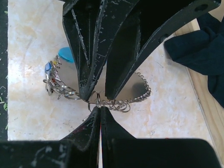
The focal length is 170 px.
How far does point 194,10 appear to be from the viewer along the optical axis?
0.107m

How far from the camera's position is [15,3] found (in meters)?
0.245

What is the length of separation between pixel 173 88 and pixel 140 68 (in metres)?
0.097

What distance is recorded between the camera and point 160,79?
0.359m

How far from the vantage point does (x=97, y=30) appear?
0.352 ft

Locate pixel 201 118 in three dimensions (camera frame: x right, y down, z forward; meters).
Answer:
(0.220, 0.086, 0.412)

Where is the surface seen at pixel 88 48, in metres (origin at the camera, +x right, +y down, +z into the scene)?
(-0.020, -0.029, 0.137)

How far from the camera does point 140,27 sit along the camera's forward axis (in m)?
0.132

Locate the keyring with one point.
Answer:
(138, 84)

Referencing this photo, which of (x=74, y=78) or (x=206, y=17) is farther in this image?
(x=206, y=17)

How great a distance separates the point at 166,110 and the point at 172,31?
26.9 cm

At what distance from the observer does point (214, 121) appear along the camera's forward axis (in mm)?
395

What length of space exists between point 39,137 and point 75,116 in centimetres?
6.5

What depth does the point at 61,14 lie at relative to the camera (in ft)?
0.899

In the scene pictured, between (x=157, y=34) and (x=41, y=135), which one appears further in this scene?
(x=41, y=135)

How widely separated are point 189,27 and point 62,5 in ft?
0.797

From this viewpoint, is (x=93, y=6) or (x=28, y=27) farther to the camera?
(x=28, y=27)

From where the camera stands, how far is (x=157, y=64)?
13.98 inches
